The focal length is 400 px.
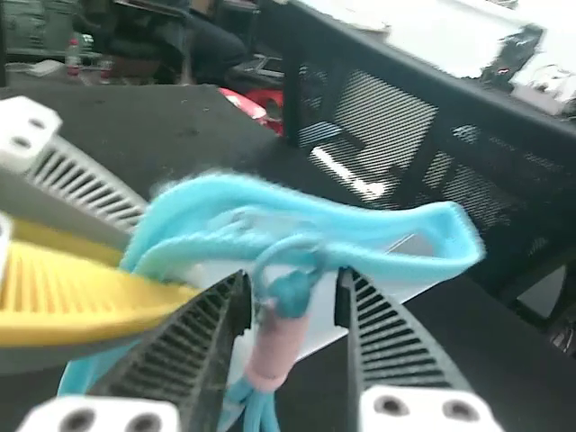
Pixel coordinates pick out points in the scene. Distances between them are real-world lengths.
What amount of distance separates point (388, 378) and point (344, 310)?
3.8cm

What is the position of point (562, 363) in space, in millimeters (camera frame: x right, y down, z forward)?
(255, 140, 386)

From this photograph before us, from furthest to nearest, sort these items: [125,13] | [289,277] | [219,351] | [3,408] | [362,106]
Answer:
1. [125,13]
2. [362,106]
3. [3,408]
4. [289,277]
5. [219,351]

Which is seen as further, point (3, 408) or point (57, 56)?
point (57, 56)

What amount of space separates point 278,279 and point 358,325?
43 millimetres

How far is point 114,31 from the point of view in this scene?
1656 mm

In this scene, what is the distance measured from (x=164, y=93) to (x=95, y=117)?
13.3 cm

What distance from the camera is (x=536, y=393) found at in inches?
13.75

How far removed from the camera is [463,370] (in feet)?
1.142

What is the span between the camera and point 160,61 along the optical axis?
1.813m

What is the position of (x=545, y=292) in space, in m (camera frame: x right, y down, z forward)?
(0.383, 0.117, 0.621)

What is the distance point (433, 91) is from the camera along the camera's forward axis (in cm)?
41.9

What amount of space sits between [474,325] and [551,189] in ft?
0.509

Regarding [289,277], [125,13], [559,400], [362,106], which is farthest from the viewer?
[125,13]

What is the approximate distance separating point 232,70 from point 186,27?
24.9 centimetres

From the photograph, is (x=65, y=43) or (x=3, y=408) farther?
(x=65, y=43)

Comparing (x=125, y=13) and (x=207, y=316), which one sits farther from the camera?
(x=125, y=13)

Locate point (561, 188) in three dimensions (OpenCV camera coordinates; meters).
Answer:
(0.260, -0.027, 0.398)

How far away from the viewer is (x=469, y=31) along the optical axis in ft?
5.995

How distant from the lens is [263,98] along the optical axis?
5.791 feet

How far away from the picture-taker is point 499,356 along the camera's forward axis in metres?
0.371

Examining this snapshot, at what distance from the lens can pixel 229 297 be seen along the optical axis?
4.57 inches

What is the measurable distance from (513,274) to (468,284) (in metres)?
0.079
